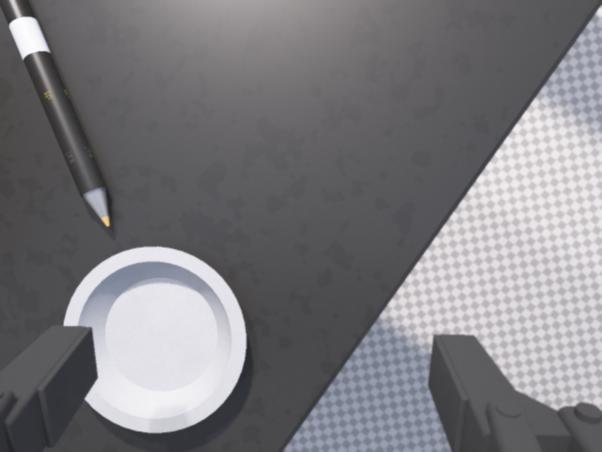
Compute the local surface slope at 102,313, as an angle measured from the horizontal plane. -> 48 deg.
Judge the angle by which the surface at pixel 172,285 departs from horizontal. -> 0 deg.
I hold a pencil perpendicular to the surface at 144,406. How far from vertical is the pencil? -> 51 deg.
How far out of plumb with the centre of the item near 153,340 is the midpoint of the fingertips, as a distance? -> 4.2 cm.
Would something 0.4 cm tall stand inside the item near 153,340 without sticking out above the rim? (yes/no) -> Yes.
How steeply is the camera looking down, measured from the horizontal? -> 87 deg.
